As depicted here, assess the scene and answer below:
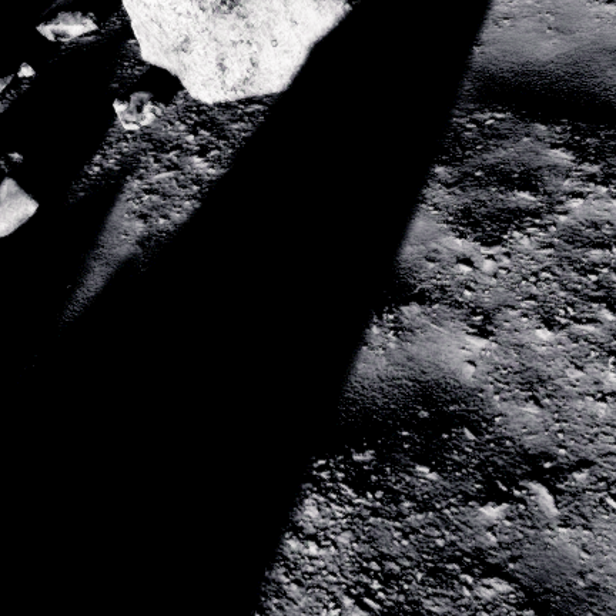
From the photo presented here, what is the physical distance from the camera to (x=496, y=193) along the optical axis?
125 inches

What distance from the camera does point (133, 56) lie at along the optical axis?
5.13 m

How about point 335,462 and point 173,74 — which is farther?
point 173,74

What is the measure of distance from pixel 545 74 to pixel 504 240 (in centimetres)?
159

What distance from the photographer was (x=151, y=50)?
484 centimetres

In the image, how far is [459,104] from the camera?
368 cm

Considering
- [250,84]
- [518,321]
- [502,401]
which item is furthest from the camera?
[250,84]

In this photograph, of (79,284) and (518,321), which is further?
(79,284)

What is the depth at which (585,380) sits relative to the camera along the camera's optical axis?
2.42m

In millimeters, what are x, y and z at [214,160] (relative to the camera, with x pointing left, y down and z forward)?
(795, -1267, 4105)

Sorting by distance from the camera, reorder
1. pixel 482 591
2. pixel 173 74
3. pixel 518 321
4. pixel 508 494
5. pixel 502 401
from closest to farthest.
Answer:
pixel 482 591, pixel 508 494, pixel 502 401, pixel 518 321, pixel 173 74

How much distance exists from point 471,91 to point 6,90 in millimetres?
4877

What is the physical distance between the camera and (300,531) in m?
2.44

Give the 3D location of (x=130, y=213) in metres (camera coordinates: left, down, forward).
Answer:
(1.49, -0.79, 4.02)

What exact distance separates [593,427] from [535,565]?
2.54 ft

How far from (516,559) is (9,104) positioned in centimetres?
615

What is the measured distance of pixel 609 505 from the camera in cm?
212

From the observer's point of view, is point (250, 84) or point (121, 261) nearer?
point (121, 261)

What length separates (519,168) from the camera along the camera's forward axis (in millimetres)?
3196

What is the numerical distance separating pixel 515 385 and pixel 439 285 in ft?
2.64

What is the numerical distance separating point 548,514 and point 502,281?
4.53ft

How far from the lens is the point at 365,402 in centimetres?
272

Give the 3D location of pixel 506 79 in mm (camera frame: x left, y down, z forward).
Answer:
(-1602, -1819, 3659)
